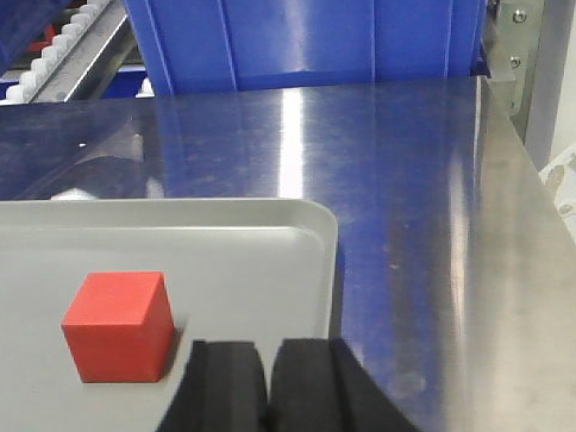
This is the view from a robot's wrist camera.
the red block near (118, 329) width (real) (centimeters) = 5
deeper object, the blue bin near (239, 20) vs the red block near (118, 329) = blue bin
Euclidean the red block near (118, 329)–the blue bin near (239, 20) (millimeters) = 383
